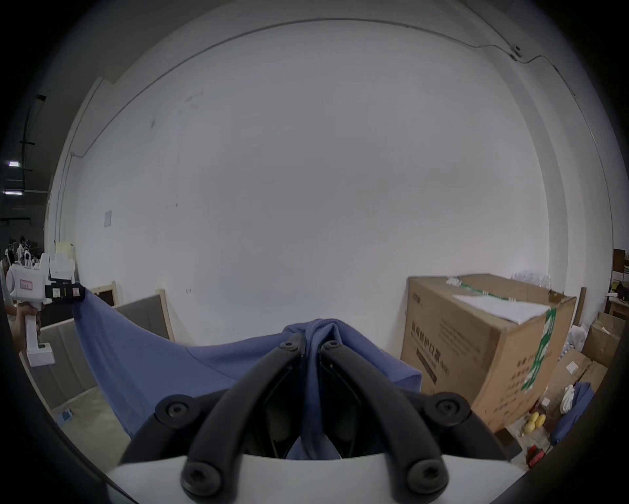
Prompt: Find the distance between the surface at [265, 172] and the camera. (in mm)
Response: about 895 millimeters

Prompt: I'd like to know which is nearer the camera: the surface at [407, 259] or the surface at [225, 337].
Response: the surface at [407, 259]

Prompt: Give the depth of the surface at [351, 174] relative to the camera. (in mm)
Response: about 848 millimeters

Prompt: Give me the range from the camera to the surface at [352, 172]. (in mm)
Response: about 846 millimeters

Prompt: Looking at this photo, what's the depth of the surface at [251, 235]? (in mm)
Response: about 922 millimeters

